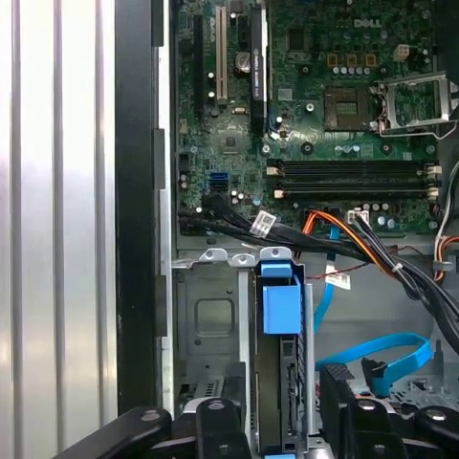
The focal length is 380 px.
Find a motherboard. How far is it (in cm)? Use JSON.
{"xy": [289, 120], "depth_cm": 35.4}
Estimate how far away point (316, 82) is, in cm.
35.6
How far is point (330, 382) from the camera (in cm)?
13.4
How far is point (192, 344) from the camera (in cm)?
35.9
